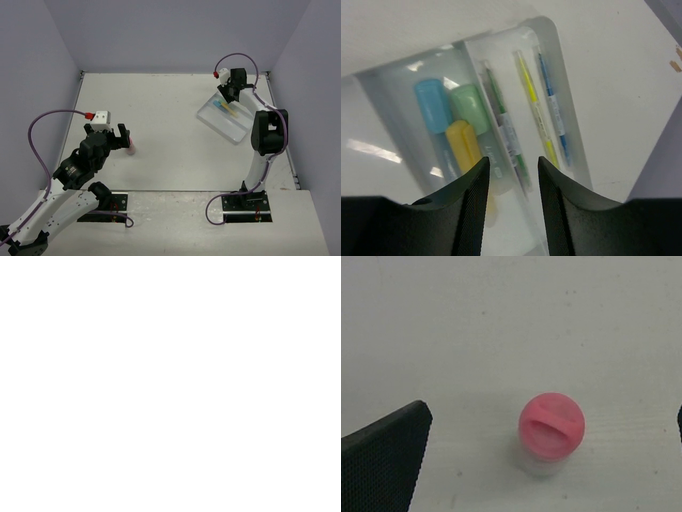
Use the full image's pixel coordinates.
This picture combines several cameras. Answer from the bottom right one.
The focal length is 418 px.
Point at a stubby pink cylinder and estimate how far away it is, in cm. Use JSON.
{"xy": [551, 428], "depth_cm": 25.1}
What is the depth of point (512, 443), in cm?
37.1
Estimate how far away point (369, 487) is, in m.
0.11
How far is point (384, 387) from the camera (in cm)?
37.3
